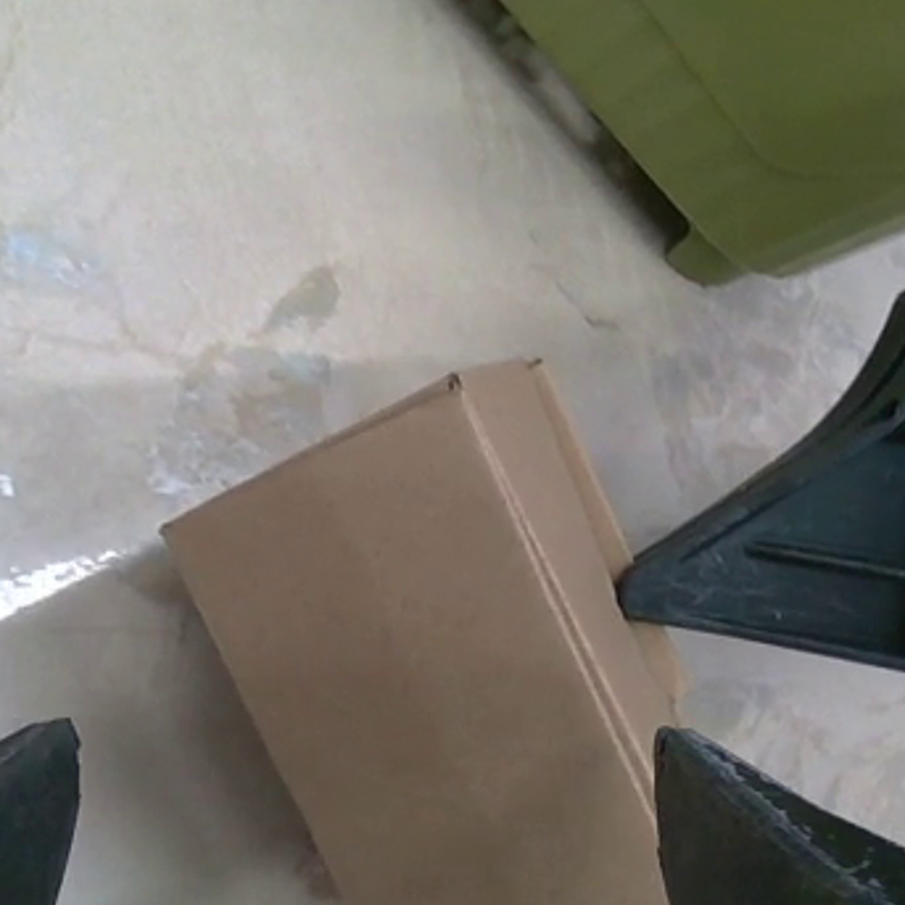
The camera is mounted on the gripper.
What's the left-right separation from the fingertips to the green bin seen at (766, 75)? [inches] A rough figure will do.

right: 5

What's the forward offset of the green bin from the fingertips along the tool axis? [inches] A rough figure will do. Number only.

10

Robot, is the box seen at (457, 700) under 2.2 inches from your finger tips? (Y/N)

Y.

